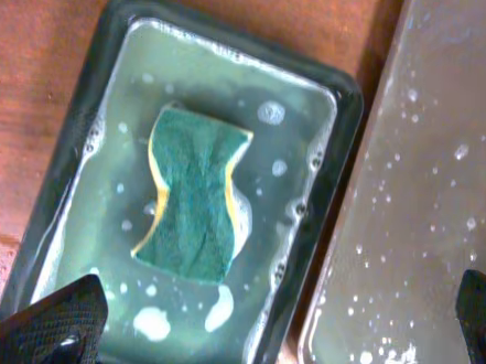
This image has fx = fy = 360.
Tell me the along-axis distance from the gripper's tips to the sponge at 198,145. (Unit: mm) Number only.
Answer: 162
Is the sponge at 198,145 within 30 millimetres of the gripper's line of approach?
Answer: no
